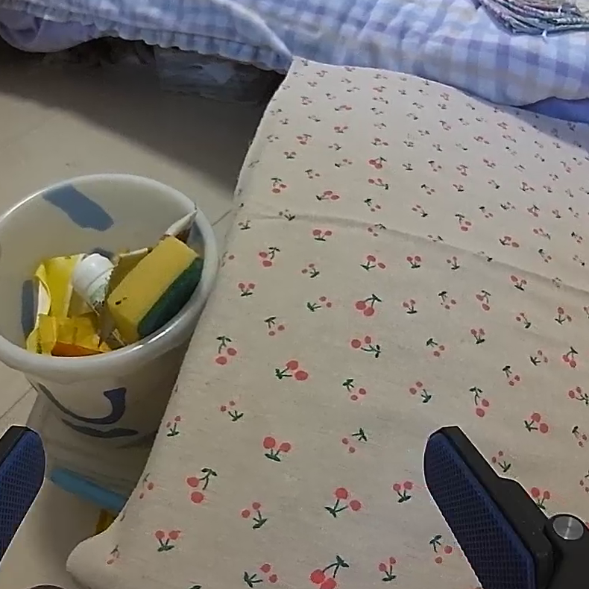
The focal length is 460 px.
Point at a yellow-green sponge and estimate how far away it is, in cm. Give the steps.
Pixel: (162, 282)
Opposite edges: (116, 330), (194, 251)
Span in pixels = √((194 - 116)² + (330 - 251)²) = 111 px
Real span ≈ 6.7 cm
Depth = focal length × real span / span in pixels = 460 × 6.7 / 111 = 27.8 cm
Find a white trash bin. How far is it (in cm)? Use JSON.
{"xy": [100, 407], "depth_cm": 32.0}
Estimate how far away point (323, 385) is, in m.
0.239
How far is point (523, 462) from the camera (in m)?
0.206
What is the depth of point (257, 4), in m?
0.607
